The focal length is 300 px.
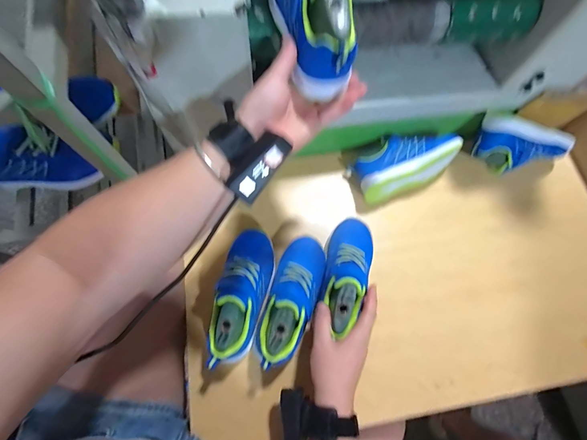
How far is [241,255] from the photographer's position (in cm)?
47.1

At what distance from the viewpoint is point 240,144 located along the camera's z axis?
11.48 inches

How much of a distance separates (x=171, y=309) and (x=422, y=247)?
45.0 cm

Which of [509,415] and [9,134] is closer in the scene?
[9,134]

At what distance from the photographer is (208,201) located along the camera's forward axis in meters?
0.290

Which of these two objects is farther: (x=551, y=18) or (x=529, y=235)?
(x=529, y=235)

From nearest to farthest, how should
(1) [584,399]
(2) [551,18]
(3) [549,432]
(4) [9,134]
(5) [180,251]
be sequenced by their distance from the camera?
(5) [180,251] < (4) [9,134] < (2) [551,18] < (1) [584,399] < (3) [549,432]

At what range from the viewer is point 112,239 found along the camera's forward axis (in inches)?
10.14

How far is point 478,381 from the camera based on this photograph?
473 mm

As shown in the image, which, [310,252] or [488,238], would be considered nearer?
[310,252]

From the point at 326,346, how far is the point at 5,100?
404 millimetres

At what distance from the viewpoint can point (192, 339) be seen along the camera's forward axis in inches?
18.43

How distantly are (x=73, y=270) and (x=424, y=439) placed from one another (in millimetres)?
1251

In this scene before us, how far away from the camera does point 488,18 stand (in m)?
0.418

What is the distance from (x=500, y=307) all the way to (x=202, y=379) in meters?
0.506

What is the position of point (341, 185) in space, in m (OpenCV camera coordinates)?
(0.097, -0.069, 0.593)

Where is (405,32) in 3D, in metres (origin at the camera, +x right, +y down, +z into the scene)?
(0.156, -0.262, 0.415)

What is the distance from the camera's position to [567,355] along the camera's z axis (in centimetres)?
48.5

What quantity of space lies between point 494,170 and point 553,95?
15.7 cm

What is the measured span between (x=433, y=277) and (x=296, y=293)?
0.262m

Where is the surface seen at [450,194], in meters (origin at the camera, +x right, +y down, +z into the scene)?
(0.312, -0.050, 0.591)

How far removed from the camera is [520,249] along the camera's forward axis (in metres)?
0.550

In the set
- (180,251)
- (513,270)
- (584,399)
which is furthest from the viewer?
(584,399)
